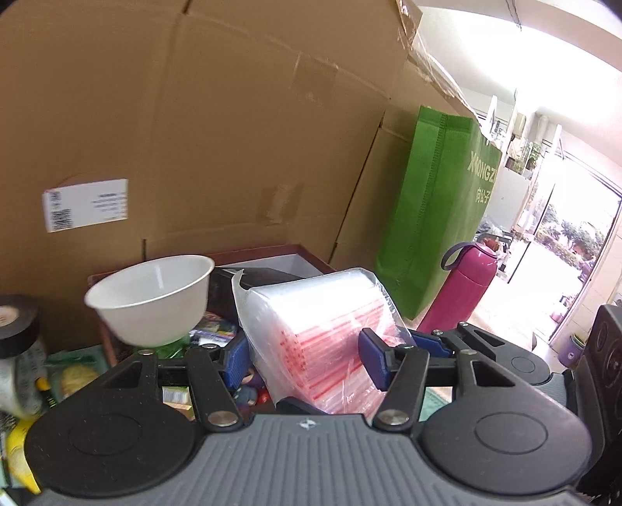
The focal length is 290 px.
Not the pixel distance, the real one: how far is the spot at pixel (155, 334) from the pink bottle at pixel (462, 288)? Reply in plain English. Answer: Roughly 36.4 cm in a straight line.
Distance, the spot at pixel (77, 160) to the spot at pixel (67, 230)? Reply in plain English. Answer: I'd say 6.2 cm.
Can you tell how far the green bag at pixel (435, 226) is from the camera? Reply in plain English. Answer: The camera is 42.3 cm from the green bag at pixel (435, 226).
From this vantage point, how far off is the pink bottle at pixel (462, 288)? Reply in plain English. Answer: Maybe 35.4 cm.
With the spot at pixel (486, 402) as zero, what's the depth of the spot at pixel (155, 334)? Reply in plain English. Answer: It's 12.7 cm farther away.
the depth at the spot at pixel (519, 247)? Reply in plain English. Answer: Roughly 180.2 cm.
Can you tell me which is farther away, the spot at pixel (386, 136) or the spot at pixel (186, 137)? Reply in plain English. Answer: The spot at pixel (386, 136) is farther.
